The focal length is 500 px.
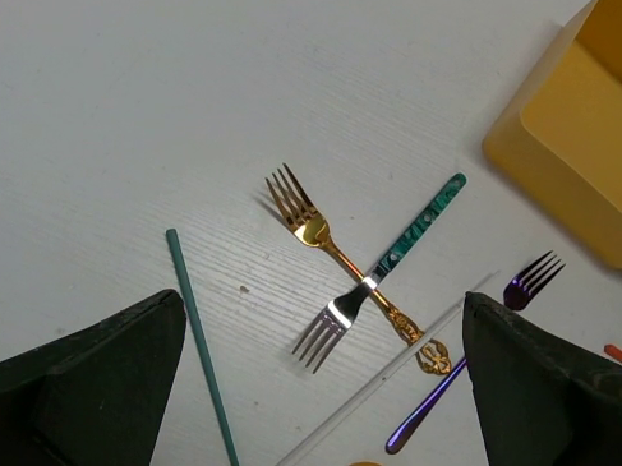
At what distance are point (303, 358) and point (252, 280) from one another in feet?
0.220

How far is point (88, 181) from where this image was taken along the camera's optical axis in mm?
357

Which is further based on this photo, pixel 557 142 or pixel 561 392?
pixel 557 142

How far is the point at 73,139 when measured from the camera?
0.363 metres

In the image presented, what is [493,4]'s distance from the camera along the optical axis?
493 mm

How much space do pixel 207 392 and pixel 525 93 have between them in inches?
13.84

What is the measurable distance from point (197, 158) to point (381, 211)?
148 millimetres

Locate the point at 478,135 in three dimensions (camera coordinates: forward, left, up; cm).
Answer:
(44.7, -15.1, 8.8)

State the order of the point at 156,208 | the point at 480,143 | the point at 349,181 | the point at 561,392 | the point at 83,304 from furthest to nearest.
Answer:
1. the point at 480,143
2. the point at 349,181
3. the point at 156,208
4. the point at 83,304
5. the point at 561,392

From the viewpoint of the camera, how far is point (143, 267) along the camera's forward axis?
0.350 metres

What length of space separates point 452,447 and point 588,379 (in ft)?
1.070

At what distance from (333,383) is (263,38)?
0.281 m

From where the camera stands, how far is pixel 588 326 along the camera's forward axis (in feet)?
1.388

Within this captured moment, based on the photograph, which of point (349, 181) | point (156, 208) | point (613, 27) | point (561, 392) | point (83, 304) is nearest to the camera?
point (561, 392)

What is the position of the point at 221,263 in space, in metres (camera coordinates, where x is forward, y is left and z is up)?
(0.363, 0.064, -0.022)

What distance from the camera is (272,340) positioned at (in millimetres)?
357

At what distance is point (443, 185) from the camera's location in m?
0.424

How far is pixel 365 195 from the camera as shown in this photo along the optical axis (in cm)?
40.4

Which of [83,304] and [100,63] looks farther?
[100,63]

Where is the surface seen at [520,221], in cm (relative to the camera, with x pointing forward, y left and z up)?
(43.4, -18.6, 1.0)

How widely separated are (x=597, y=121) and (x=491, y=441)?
1.546ft

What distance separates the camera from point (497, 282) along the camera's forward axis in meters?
0.412

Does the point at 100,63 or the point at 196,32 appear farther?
the point at 196,32
